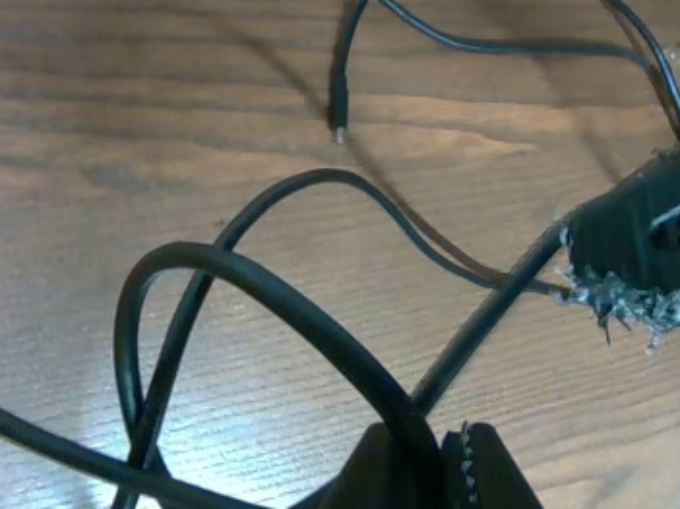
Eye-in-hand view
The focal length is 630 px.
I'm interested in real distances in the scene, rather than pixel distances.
distance from point column 494, row 302 to point column 587, row 459 is roughly 4.0 inches
Looking at point column 194, row 161 and point column 508, row 37, the camera sits closer to point column 194, row 161.
Of point column 260, row 378 and point column 587, row 459, the one nearer the lens is point column 260, row 378.
A straight line from point column 508, row 37 to point column 260, row 378 would be 8.2 inches long.
The segment joining point column 194, row 161 and point column 434, row 353 has a length of 5.4 inches.
